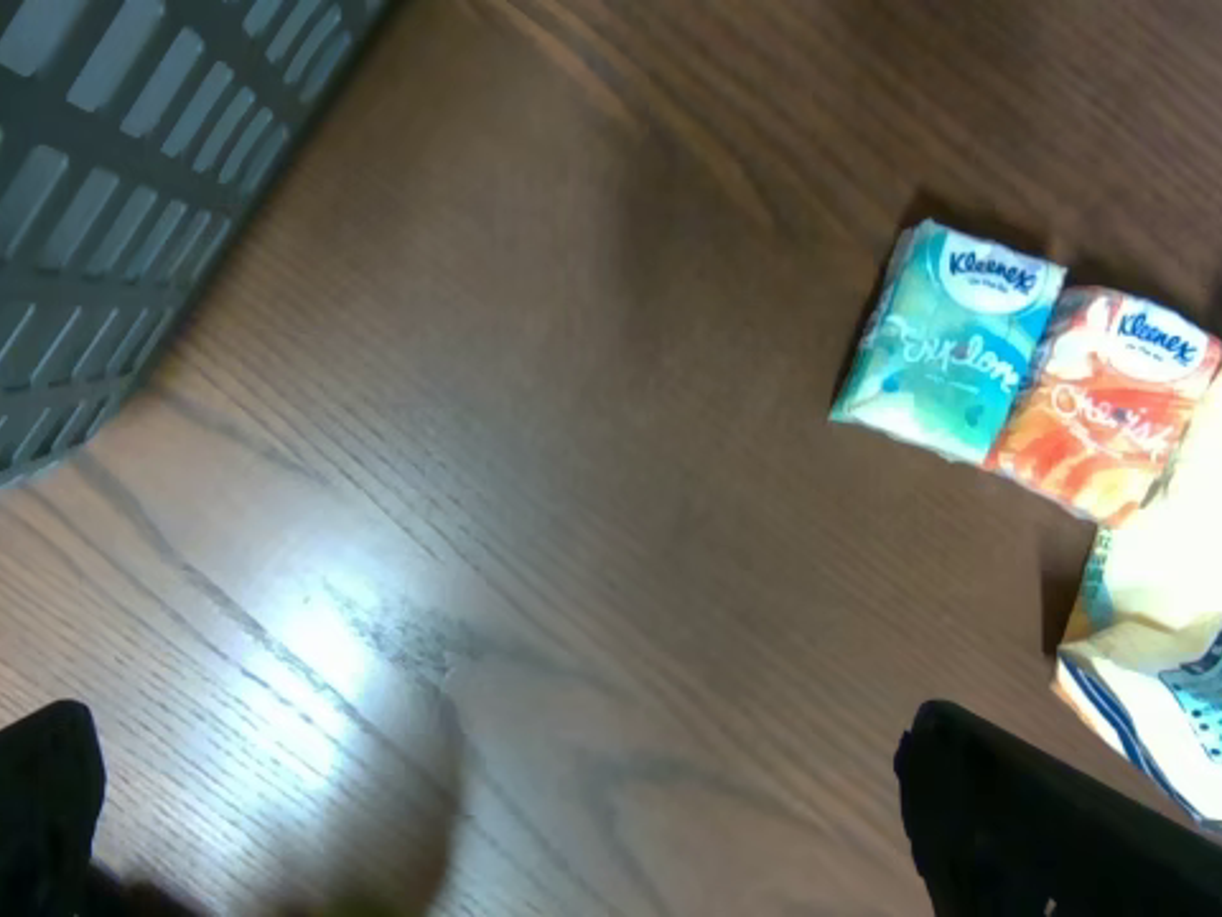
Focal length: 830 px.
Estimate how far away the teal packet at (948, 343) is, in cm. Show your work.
Actual size ≈ 7.3 cm
Opposite edges: (913, 441), (985, 240)
Size in the image = √((985 − 913)² + (441 − 240)²) = 214 px
Distance = focal length × actual size ÷ size in the image = 830 × 7.3 ÷ 214 = 28.3 cm
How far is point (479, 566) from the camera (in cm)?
33.0
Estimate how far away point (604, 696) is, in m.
0.34
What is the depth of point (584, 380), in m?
0.32
